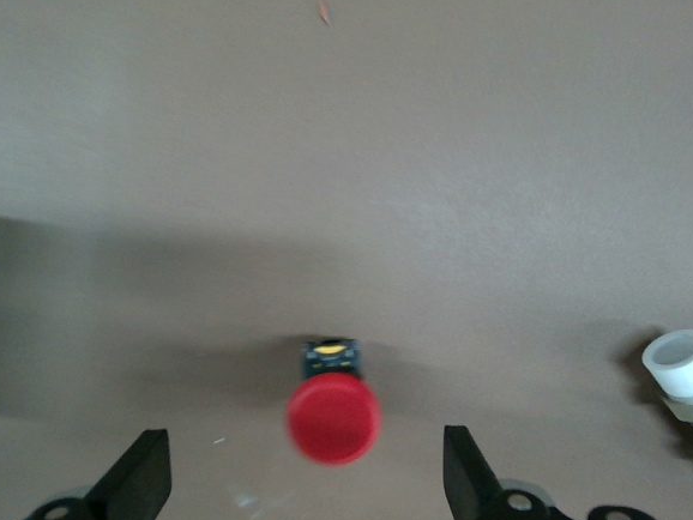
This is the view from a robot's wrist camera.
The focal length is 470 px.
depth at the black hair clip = black hair clip not found
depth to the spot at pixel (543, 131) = 26.3 cm
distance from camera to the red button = 19.2 cm
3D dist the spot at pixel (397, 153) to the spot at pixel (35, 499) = 28.9 cm
